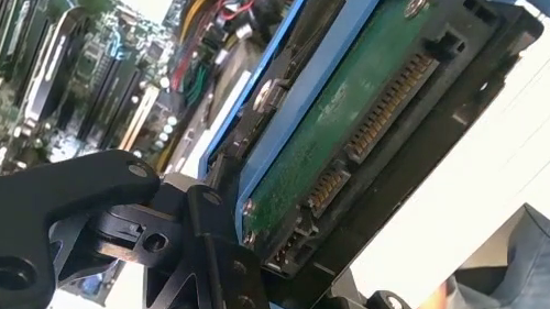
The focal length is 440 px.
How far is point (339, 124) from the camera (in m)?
0.100
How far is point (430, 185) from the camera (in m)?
0.485
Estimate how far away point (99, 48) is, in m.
0.383
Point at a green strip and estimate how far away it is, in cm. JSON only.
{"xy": [376, 56], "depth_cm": 9.7}
